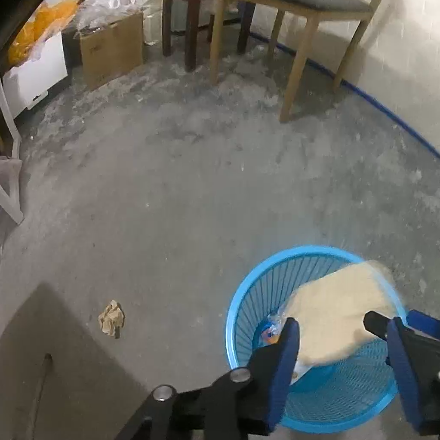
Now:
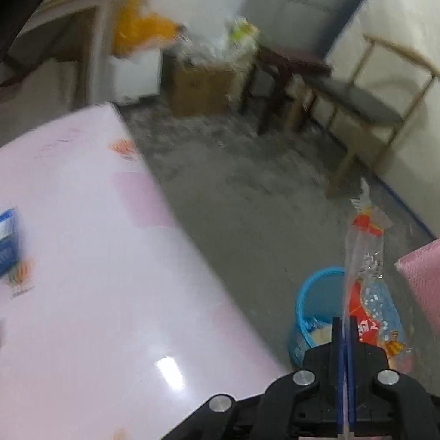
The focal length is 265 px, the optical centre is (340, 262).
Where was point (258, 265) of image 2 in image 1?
[195, 247]
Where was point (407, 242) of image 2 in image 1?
[401, 159]
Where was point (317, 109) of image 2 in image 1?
[257, 20]
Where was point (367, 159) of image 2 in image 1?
[329, 63]
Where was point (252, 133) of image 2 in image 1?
[179, 72]
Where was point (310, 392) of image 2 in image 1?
on the gripper
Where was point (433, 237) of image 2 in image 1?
[433, 149]
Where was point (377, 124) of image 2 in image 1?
[330, 12]
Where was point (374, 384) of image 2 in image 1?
on the gripper
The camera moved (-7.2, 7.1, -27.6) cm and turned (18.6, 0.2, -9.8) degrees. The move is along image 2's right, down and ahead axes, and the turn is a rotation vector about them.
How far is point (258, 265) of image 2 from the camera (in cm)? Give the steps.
Match in image 1: (195, 247)
Lens distortion: too large to triangulate
Depth ≈ 77.9 cm
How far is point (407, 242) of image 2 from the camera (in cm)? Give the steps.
Match in image 1: (401, 159)
Lens distortion: too large to triangulate
Depth ≈ 117.9 cm
